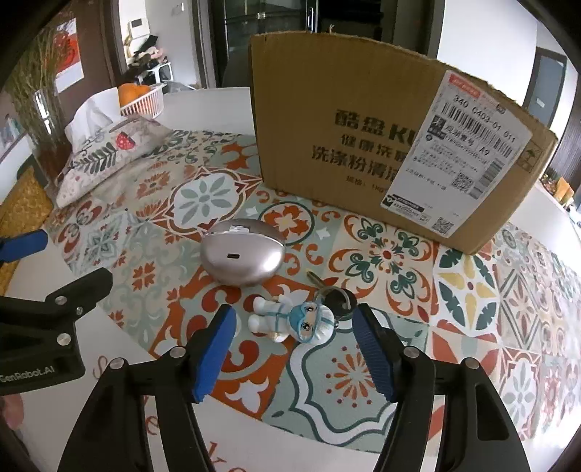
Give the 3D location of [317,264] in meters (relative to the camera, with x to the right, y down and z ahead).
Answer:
(0.018, 0.011, 0.172)

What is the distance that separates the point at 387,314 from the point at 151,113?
0.588 metres

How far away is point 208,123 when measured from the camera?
334 millimetres

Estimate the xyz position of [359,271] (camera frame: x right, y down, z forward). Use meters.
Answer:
(0.051, 0.016, 0.166)

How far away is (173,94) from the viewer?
53.2 centimetres

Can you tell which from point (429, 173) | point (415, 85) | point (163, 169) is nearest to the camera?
point (415, 85)

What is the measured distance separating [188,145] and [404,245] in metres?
0.321

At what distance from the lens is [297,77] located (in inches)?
4.62

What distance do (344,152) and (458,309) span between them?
15.8 centimetres

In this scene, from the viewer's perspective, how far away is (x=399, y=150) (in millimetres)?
133

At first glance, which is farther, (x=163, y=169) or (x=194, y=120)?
(x=194, y=120)

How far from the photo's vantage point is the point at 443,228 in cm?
16.5

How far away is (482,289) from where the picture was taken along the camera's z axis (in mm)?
154

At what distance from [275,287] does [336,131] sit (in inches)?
4.77

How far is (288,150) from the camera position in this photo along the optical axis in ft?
0.569

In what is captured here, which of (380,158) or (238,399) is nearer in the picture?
(238,399)

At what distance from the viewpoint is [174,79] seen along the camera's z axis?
4.043 ft
